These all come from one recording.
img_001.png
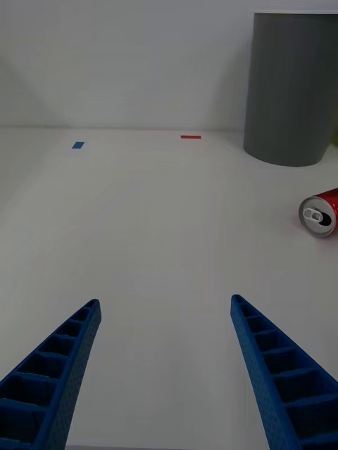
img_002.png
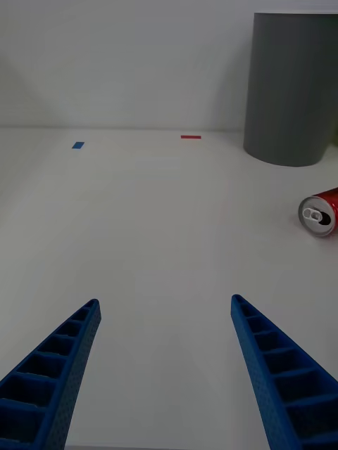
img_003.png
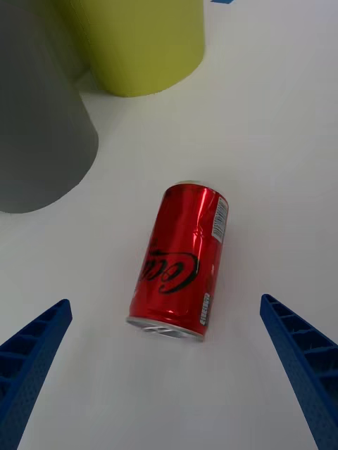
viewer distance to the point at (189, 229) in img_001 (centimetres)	36.3
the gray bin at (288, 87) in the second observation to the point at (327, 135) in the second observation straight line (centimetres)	12.3
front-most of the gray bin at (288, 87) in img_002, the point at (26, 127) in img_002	gray bin at (288, 87) in img_002
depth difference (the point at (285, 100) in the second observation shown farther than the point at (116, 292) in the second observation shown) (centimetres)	16.5
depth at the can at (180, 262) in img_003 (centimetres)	17.2
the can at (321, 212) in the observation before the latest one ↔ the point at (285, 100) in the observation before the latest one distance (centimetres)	21.6
